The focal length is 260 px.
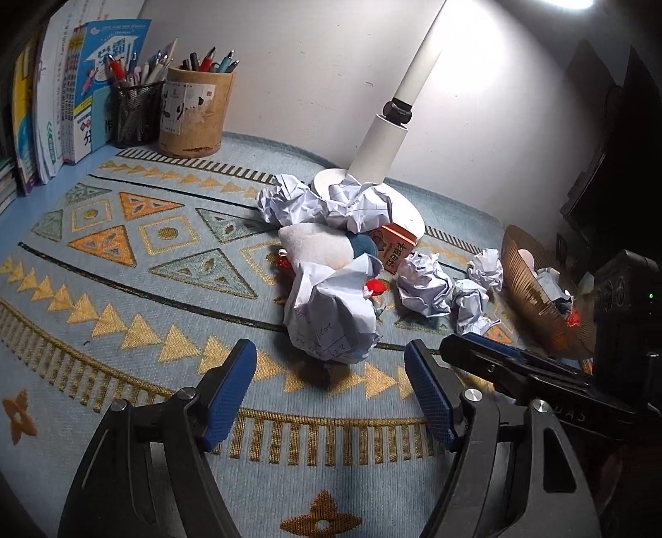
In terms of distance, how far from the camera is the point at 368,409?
14.6 cm

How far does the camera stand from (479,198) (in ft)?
1.332

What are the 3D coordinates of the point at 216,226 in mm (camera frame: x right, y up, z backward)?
(-100, 45, -210)

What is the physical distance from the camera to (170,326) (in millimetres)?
136

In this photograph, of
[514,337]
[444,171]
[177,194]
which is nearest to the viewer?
[177,194]

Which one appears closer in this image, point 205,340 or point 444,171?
point 205,340

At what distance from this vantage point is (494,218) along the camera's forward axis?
0.434 meters

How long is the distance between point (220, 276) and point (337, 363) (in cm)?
10.5

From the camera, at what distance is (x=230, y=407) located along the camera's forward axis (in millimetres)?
81

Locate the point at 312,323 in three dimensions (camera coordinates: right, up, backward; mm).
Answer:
(-8, -26, -136)

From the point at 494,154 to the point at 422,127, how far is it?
5.88 inches

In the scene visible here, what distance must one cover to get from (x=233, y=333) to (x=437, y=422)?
127 mm

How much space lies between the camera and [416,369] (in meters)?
0.101

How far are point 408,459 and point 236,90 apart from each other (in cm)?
46.2

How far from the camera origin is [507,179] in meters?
0.372

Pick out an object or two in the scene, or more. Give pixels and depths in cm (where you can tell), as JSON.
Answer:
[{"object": "wooden pen holder", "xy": [195, 112], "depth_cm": 22.8}, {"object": "mesh pen cup", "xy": [137, 112]}, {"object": "small orange carton", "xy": [395, 246], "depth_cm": 23.1}]

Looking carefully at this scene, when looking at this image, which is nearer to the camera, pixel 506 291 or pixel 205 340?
pixel 205 340

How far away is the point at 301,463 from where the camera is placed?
0.363 feet
